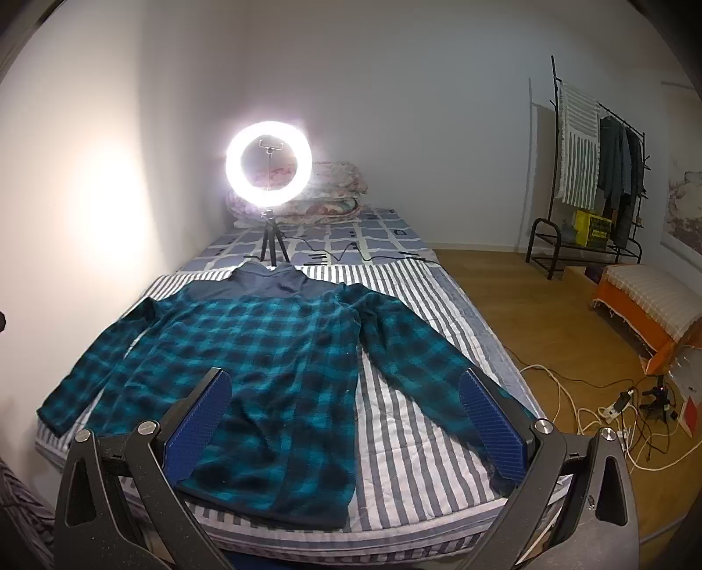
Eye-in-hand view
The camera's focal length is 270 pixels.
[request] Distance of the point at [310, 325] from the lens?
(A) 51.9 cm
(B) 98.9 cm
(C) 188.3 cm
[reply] A
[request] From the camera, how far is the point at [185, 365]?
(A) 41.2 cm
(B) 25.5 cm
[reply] A
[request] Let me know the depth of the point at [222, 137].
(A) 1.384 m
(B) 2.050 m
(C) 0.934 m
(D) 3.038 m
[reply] A
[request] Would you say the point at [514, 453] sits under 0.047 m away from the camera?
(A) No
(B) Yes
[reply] A
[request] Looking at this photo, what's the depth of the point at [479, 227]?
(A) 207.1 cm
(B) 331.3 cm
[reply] A
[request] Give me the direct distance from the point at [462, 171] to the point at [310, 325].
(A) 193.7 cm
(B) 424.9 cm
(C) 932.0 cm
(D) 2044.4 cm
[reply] A
